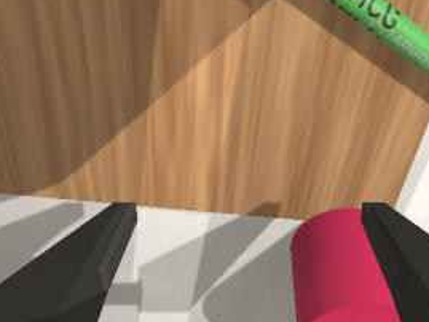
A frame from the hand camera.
**Is point (142,11) further back in the scene than point (47,104)?
(A) Yes
(B) No**
B

**What's the depth to the cylinder at (342,289)?
(A) 78 millimeters
(B) 139 millimeters**
B

**From this vantage point, how far off is point (81,153)?
(A) 160 millimeters
(B) 105 millimeters
(C) 246 millimeters**
A

**Find the distance between point (335,257) and the camera.
(A) 150 millimeters
(B) 72 millimeters
(C) 35 millimeters**
A

**Of point (245,37) and point (176,226), which sits deeper in the scene?
(A) point (245,37)
(B) point (176,226)**
B

**What distance is point (23,122) from the camera at?
(A) 268 millimeters
(B) 51 millimeters
(C) 154 millimeters
(D) 88 millimeters**
C

**How far is point (81,153) from the cylinder at (342,289)?
(A) 103 millimeters
(B) 58 millimeters**
A

**need distance point (142,11) to point (23,122)
(A) 61 millimeters
(B) 108 millimeters
(C) 35 millimeters
(D) 191 millimeters**
A

